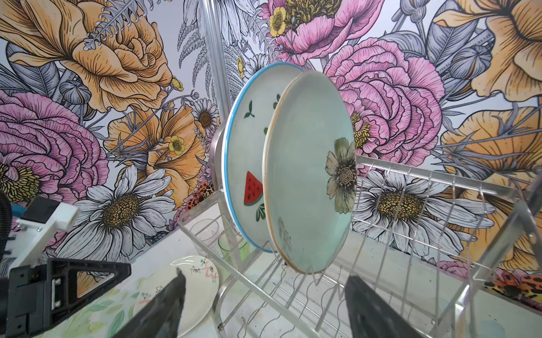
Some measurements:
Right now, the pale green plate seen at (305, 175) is 135 mm from the gripper tips.
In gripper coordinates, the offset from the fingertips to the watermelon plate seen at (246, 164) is 16 mm left, 17 mm up and 107 mm forward.
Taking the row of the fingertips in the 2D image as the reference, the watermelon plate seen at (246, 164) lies above it.
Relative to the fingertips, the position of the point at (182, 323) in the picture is lower.
